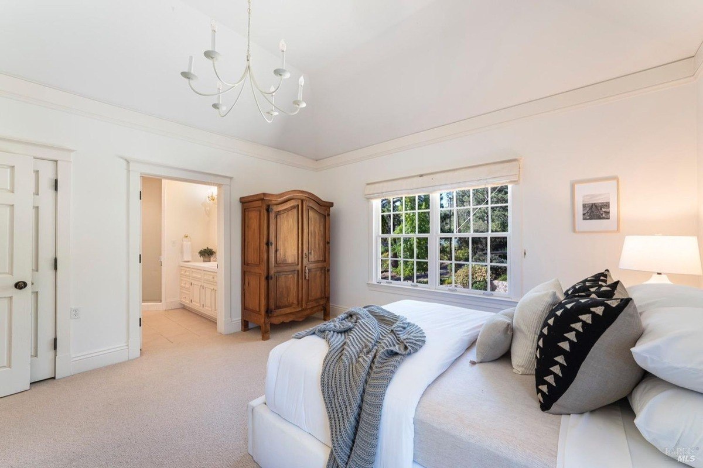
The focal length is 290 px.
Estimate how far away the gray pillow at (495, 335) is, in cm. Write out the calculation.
Edge pixels: (514, 307), (471, 362)
Real span ≈ 34.8 cm
Span in the image = √((514 − 471)² + (362 − 307)²) = 70 px
Distance = focal length × real span ÷ span in the image = 290 × 34.8 ÷ 70 = 144.2 cm
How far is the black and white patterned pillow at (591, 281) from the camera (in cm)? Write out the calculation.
Edge pixels: (564, 295), (611, 274)
Real span ≈ 28.0 cm
Span in the image = √((611 − 564)² + (295 − 274)²) = 51 px
Distance = focal length × real span ÷ span in the image = 290 × 28.0 ÷ 51 = 159.2 cm
